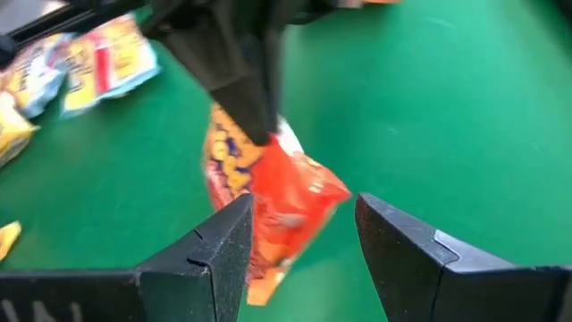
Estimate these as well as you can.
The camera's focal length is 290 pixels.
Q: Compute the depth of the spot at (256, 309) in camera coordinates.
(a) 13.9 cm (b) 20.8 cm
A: b
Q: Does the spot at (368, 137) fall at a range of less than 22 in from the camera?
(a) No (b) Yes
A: b
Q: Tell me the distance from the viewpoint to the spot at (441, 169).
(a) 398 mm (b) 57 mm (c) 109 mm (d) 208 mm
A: d
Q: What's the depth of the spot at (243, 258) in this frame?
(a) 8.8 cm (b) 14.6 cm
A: a
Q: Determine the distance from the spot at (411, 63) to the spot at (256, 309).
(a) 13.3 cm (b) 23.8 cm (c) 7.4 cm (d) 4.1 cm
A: b
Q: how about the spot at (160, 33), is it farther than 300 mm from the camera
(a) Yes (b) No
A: b
